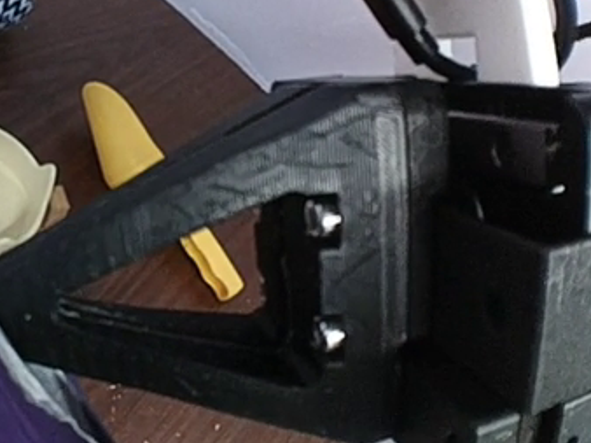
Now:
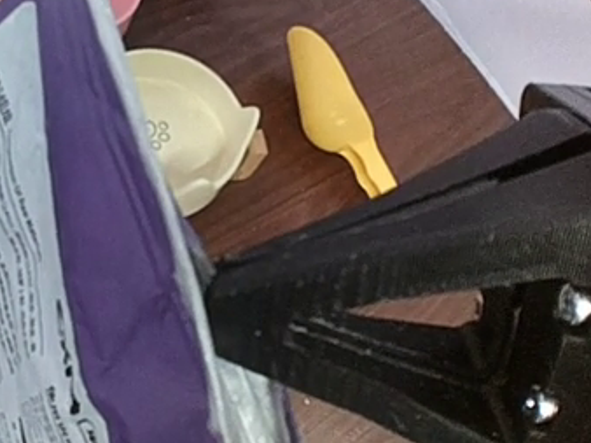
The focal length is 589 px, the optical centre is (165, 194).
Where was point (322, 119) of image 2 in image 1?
[122, 168]
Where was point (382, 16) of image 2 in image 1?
[178, 64]
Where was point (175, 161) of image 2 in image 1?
out of view
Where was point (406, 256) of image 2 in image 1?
moved
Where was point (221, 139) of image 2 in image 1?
[23, 199]
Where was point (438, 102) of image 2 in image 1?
hidden
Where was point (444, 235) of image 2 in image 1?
moved
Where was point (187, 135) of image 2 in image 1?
out of view
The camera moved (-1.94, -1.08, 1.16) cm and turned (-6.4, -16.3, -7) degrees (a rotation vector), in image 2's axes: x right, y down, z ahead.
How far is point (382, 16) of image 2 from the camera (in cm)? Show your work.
In image 1: (178, 64)
Lens distortion: too large to triangulate
Estimated depth ≈ 61.5 cm
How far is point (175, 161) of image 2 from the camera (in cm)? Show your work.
In image 1: out of view, so can't triangulate
Estimated depth ≈ 43.9 cm
